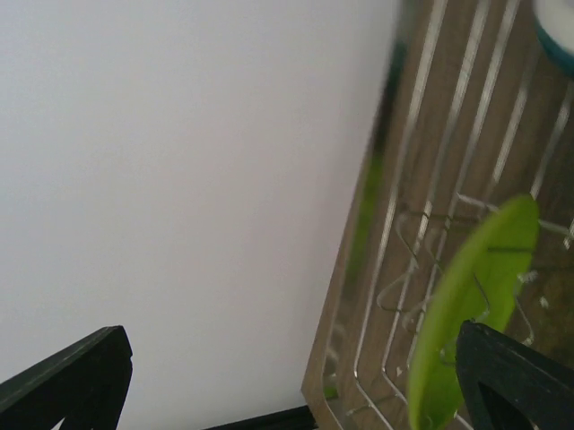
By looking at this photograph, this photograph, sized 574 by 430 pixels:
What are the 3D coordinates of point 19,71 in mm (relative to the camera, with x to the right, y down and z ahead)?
(-217, -117, 277)

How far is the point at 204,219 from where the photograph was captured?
0.39 m

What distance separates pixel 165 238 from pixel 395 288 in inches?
10.17

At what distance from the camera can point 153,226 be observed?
0.37 meters

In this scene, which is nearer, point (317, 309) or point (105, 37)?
point (105, 37)

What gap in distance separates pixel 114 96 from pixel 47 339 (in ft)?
0.89

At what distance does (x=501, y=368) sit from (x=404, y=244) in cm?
31.2

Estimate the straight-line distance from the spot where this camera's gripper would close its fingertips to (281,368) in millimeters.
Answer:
494

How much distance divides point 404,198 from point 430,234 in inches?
2.10

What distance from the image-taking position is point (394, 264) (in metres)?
0.39

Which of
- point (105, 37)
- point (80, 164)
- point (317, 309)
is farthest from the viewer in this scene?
point (317, 309)

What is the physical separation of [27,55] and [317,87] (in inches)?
10.24

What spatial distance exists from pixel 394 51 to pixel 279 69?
139 millimetres

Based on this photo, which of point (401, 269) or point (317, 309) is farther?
point (317, 309)

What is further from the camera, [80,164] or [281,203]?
[281,203]

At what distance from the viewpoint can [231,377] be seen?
0.51m

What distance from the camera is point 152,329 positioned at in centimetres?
42.3

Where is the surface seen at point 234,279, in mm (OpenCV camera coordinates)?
(-70, 77, 440)

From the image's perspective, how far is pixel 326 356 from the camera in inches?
20.46

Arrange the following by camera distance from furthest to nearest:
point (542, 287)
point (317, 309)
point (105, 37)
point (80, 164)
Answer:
1. point (317, 309)
2. point (80, 164)
3. point (105, 37)
4. point (542, 287)

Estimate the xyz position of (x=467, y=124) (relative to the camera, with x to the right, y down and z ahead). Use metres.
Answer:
(0.156, -0.082, 0.308)

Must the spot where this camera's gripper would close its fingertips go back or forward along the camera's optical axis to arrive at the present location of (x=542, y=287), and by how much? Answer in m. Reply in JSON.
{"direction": "forward", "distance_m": 0.155}

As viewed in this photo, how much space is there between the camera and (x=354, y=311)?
1.495ft

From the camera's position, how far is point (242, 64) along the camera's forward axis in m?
0.34

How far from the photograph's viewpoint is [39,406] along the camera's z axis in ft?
0.20

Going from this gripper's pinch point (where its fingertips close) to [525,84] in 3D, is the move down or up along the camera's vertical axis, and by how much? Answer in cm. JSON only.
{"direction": "up", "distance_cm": 13.6}

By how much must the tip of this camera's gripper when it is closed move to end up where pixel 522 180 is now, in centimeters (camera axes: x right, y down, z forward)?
(17.5, -6.3, 16.9)
